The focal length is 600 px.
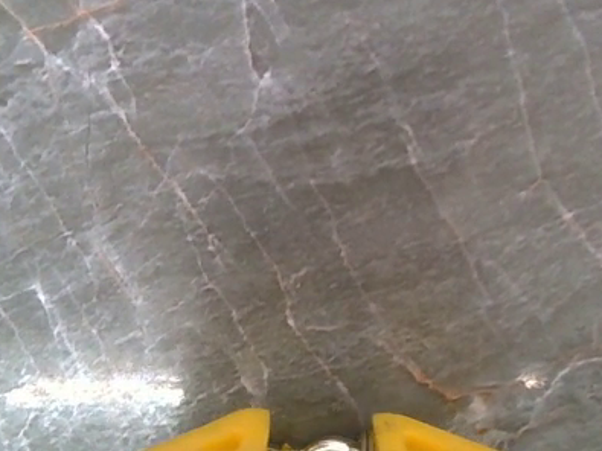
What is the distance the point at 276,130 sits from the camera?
0.087m

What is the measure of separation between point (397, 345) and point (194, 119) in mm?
46

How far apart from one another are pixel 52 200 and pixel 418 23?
60 millimetres

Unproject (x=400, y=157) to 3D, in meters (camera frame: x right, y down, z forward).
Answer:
(0.014, -0.010, 0.086)

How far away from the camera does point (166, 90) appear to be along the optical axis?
87mm

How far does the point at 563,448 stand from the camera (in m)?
0.092

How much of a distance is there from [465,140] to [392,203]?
0.045 ft

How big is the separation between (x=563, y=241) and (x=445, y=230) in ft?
0.057

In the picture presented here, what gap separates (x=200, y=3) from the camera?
8.4cm

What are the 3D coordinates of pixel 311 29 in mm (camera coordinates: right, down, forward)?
(2, -28, 84)

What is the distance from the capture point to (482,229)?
0.087m

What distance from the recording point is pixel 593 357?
8.9 cm

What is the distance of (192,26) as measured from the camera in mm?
85

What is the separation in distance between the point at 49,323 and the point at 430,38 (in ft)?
0.238

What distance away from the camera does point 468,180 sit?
0.086 meters

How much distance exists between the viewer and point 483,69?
0.083 meters

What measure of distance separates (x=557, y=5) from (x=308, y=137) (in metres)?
0.039

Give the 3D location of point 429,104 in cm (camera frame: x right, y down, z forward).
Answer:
(1.8, -1.7, 8.4)
